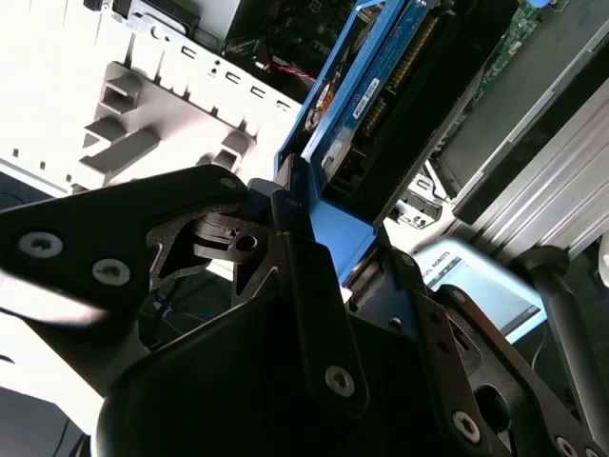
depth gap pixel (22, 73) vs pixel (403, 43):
14 inches
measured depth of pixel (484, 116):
15 inches
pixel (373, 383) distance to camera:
3 inches
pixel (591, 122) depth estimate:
17 inches
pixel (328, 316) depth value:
3 inches
